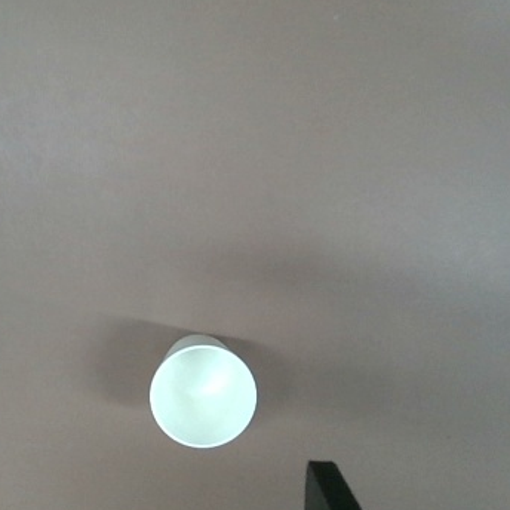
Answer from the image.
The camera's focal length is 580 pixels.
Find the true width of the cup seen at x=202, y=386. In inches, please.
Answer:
I'd say 3.0in.
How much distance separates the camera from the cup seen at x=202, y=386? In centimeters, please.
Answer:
42.9cm.
